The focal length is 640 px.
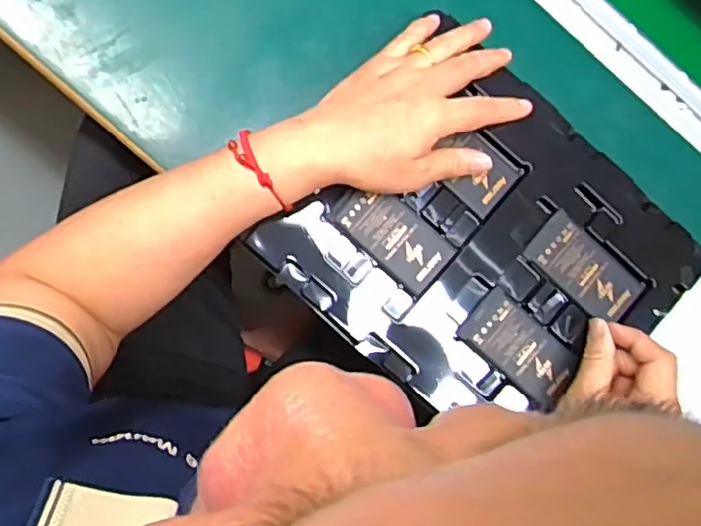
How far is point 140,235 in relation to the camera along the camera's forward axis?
0.402m

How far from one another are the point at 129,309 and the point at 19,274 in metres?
0.069

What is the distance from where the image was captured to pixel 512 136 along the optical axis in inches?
17.63

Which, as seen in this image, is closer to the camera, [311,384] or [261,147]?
[311,384]

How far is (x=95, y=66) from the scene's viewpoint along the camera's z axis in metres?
0.461

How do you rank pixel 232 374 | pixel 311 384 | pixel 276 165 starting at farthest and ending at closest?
1. pixel 232 374
2. pixel 276 165
3. pixel 311 384

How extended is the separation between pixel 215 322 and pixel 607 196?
1.242ft

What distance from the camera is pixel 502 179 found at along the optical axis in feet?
1.470

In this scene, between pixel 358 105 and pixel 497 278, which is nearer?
pixel 358 105

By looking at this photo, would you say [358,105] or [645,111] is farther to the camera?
[645,111]

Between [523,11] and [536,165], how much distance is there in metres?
0.148

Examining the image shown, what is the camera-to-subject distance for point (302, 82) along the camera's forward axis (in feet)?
1.577

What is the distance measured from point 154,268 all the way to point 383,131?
0.170m

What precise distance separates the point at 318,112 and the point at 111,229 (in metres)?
0.151

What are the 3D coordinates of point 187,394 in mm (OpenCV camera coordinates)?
(-157, 127, 611)

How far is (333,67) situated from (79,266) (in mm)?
235

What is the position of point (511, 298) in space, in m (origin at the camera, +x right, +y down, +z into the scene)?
(0.113, 0.025, 0.448)

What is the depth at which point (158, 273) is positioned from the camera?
412 mm

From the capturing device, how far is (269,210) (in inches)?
16.11

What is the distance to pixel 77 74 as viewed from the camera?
0.456 meters

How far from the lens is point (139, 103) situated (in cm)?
46.5

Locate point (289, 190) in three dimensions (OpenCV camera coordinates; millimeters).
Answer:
(-39, -46, 402)

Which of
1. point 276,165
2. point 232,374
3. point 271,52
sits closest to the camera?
point 276,165
